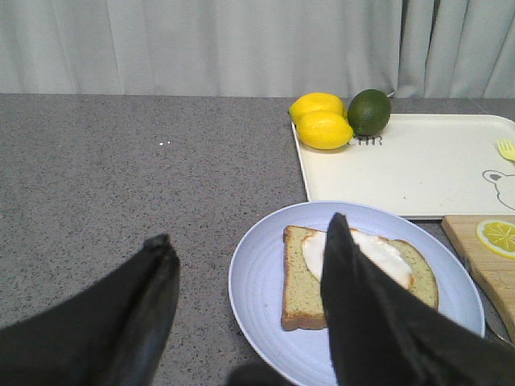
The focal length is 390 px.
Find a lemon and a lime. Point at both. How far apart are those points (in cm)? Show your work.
Lemon: at (324, 130), depth: about 57.2 cm
Lime: at (368, 112), depth: about 60.6 cm
Difference in the image plane: about 8.0 cm
Depth difference = 60.6 - 57.2 = 3.4 cm
Total distance = sqrt(difference in the image plane^2 + depth difference^2) = sqrt(8.0^2 + 3.4^2) = 8.7 cm
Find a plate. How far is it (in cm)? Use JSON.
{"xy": [298, 353], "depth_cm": 33.3}
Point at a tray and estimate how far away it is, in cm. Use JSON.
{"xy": [431, 166], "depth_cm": 57.4}
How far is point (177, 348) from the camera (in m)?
0.336
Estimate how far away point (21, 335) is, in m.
0.065
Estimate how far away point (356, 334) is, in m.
0.089
